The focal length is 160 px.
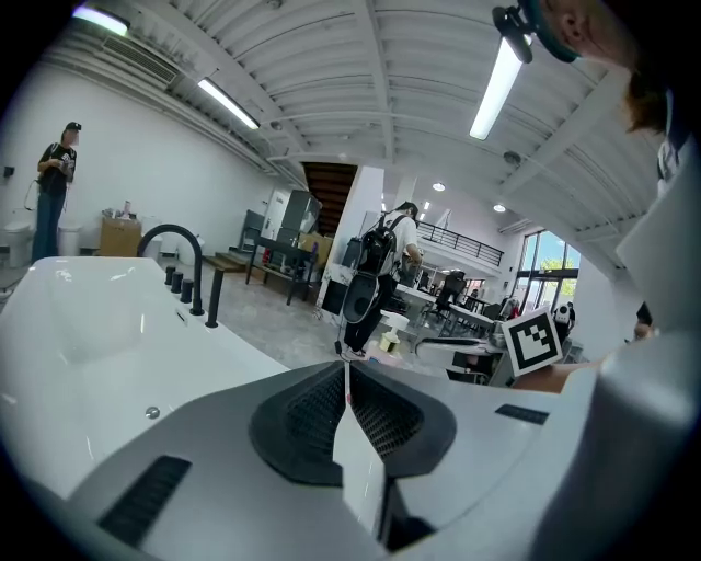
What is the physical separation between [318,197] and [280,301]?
286.7 cm

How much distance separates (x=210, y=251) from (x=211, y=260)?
20.26 inches

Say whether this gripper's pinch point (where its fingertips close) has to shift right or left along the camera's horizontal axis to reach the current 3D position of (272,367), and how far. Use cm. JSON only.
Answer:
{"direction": "left", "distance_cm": 21.2}

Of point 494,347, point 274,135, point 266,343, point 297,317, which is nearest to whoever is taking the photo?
point 494,347

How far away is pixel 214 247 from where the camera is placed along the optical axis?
3169 millimetres

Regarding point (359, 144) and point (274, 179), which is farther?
point (274, 179)

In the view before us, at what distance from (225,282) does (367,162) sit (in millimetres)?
3086

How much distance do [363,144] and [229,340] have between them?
3171mm

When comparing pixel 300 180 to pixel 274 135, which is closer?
pixel 274 135

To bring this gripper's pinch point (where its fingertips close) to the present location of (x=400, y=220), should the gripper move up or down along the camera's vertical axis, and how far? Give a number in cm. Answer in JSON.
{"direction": "up", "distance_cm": 59.8}

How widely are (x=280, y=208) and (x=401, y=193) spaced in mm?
3888

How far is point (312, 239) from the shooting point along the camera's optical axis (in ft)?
8.94

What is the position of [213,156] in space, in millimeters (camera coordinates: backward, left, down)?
(-2309, 2693, -2518)

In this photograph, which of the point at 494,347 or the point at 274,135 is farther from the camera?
the point at 274,135

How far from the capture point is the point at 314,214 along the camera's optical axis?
10.862 feet

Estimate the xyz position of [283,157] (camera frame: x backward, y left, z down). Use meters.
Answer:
(-2.851, 1.320, -2.571)

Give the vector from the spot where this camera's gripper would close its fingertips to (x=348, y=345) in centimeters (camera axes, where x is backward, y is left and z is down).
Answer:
(-151.0, -1.3, 60.8)

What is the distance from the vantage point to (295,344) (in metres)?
1.50

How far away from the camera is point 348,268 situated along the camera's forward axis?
6.911 feet

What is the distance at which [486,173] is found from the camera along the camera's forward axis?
181.4cm

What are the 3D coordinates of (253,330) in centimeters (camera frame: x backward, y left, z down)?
(-146.8, 91.4, 48.7)

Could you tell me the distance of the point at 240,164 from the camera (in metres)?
2.97

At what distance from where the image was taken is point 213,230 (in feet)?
9.89

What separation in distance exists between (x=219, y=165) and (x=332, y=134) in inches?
96.12

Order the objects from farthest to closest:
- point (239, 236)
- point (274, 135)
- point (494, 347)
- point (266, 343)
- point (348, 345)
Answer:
point (239, 236) → point (274, 135) → point (348, 345) → point (266, 343) → point (494, 347)

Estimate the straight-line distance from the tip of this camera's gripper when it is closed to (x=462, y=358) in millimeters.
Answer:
164

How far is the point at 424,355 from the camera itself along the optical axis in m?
0.22
